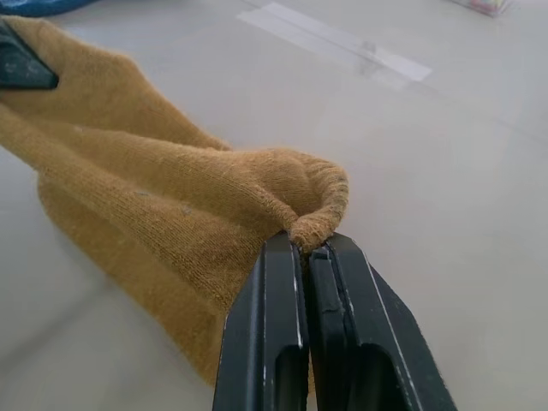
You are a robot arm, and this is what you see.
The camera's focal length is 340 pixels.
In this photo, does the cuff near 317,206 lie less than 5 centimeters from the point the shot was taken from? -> no
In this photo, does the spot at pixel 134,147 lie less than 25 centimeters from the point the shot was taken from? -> yes
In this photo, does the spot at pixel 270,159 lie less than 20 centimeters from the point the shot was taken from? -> yes
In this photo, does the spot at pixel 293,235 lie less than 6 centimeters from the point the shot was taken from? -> no
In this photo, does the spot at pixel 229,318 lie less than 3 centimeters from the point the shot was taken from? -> no
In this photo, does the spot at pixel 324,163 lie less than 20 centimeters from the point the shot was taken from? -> yes
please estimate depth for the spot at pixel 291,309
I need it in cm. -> Approximately 6.1 centimeters.
